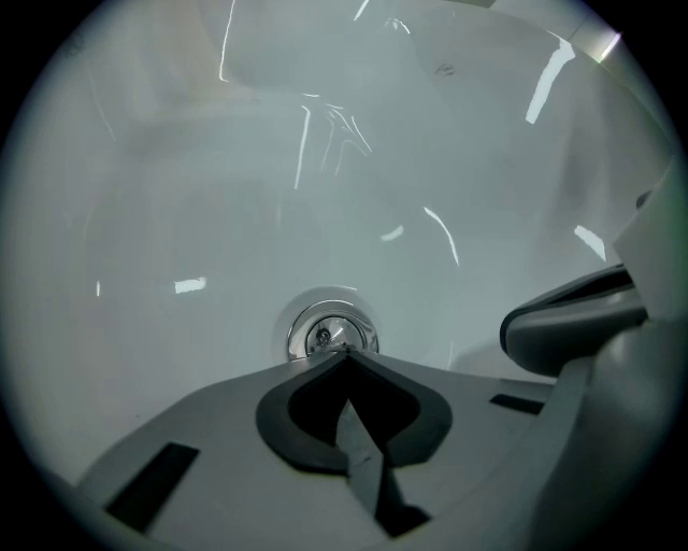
The depth of the stopper at <331, 331> is 12.8 centimetres.
Of the spot at <337, 227> and the spot at <294, 141>, the lower depth value goes to the spot at <337, 227>.
Looking through the camera, the spot at <268, 245> is about 12.0 centimetres away.
The distance from the camera to the spot at <204, 202> is 10.9 centimetres.
The photo places the spot at <240, 202> at a depth of 12.3 centimetres.
The range from the camera to the spot at <245, 200> is 12.6 centimetres.
